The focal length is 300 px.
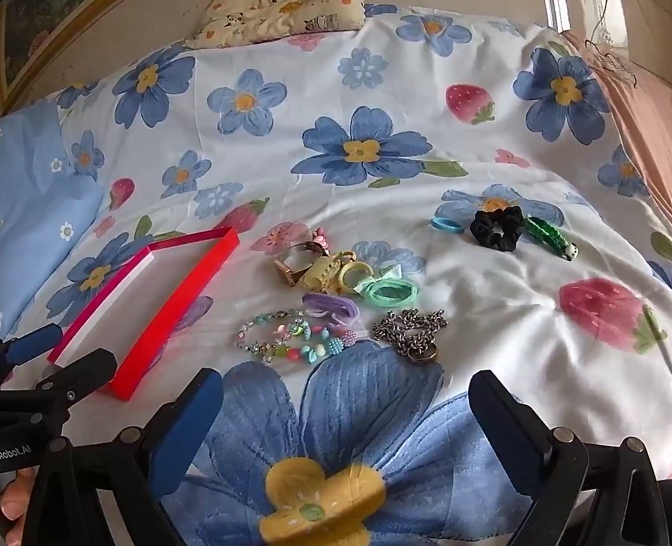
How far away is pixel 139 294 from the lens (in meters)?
0.382

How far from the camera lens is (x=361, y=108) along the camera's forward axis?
593 mm

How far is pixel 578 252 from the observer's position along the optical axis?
0.263 metres

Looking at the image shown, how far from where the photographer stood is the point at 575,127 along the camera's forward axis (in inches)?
17.56

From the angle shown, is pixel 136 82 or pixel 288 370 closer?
pixel 288 370

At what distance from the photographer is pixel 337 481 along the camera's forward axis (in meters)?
0.138

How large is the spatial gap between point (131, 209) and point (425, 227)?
700 mm

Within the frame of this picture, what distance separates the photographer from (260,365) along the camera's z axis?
0.228 metres

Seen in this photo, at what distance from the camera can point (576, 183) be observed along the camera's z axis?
45.8 centimetres

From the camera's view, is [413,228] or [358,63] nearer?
[413,228]

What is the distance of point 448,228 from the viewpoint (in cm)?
32.4

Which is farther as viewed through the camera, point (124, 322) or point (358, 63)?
point (358, 63)

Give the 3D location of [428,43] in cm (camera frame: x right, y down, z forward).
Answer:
(20.5, -52.3, 51.5)

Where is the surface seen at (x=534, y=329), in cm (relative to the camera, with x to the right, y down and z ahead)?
(15.3, 4.2, 19.4)

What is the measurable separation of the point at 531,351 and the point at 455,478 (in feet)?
0.358

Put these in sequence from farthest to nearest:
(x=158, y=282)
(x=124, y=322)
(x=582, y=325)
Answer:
(x=158, y=282) > (x=124, y=322) > (x=582, y=325)

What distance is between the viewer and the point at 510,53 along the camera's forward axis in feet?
1.586

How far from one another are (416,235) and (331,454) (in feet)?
0.842

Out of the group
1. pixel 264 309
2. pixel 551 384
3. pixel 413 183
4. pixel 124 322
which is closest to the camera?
pixel 551 384

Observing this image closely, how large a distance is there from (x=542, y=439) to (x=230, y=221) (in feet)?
1.720

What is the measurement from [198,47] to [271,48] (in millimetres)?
192

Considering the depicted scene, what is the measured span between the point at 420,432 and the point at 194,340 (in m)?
0.221

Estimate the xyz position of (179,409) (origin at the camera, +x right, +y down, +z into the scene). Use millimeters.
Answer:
(-49, 42, 78)
